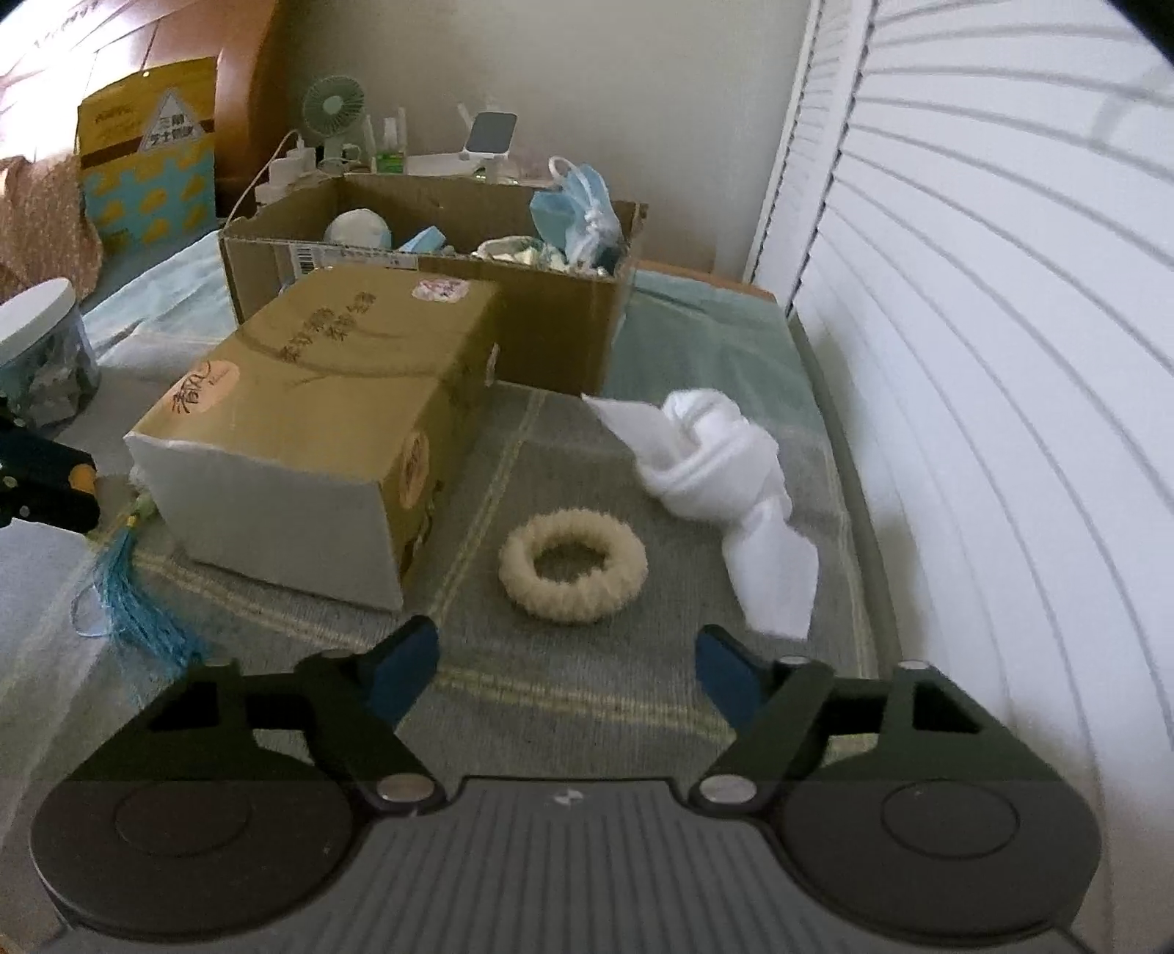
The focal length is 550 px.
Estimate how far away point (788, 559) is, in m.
0.161
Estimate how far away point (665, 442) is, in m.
0.182
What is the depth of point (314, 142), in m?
0.683
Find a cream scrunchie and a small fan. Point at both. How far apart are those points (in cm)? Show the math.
Cream scrunchie: pixel (613, 584), depth ≈ 16.3 cm
Small fan: pixel (332, 104), depth ≈ 58.4 cm
Difference in the image plane ≈ 72.1 cm
Depth difference = 58.4 - 16.3 = 42.1 cm
Straight-line distance = √(difference in the image plane² + depth difference²) = √(72.1² + 42.1²) = 83.5 cm
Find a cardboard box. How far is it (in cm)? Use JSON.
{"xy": [303, 455], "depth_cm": 13.0}
